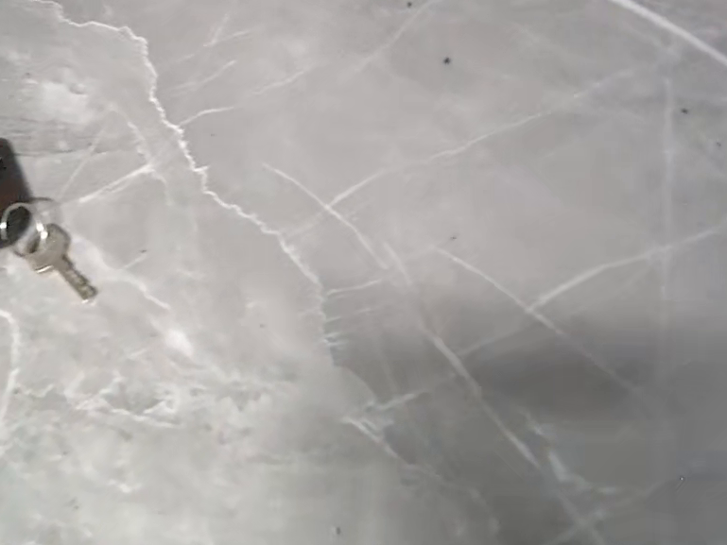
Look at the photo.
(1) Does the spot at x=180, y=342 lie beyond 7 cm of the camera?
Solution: Yes.
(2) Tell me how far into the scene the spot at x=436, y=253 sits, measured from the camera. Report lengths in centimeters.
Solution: 17.0 cm.
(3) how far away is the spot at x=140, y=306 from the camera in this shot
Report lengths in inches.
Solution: 7.3 in.
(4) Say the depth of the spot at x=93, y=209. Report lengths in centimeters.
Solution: 20.3 cm.
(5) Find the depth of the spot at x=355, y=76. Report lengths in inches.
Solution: 7.6 in.
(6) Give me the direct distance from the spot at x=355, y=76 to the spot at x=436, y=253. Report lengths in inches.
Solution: 2.3 in.
